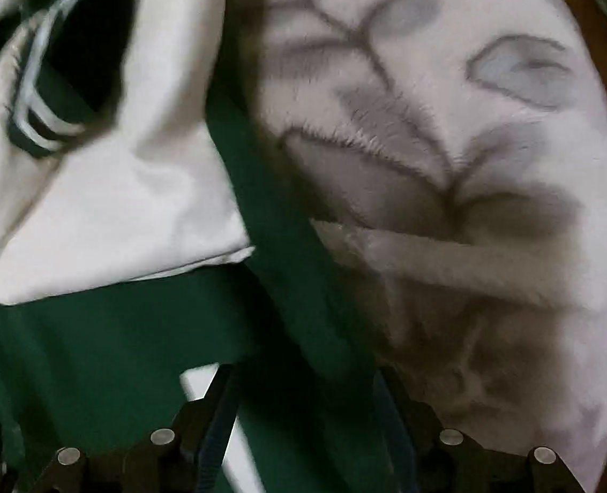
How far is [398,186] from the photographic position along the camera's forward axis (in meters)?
0.12

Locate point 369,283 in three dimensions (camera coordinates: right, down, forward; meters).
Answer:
(0.024, 0.013, 0.120)

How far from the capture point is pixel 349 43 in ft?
0.37

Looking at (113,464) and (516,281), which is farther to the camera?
(516,281)

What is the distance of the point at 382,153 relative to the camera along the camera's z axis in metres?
0.12

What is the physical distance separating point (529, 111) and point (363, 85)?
6.5cm

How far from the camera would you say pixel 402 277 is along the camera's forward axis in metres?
0.12

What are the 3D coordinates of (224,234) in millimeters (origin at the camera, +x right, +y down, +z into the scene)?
(-29, -5, 121)

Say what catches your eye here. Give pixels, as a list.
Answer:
- cream sleeve [105,204]
- jacket [105,332]

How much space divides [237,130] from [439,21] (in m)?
0.09

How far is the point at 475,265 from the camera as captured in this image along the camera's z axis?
11.1 centimetres

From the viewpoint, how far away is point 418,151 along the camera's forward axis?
4.42 inches

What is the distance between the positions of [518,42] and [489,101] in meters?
0.04

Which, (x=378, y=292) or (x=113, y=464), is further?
(x=378, y=292)

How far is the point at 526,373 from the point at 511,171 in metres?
0.08

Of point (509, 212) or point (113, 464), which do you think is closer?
point (113, 464)

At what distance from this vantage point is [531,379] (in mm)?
110

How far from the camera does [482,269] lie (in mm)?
111
